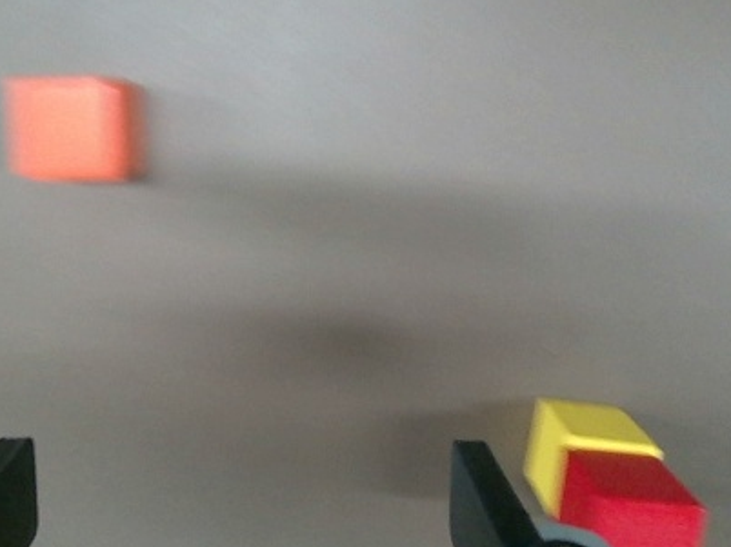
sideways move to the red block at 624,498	right by 16 cm
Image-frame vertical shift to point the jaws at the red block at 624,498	down
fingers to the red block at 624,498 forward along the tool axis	15 cm
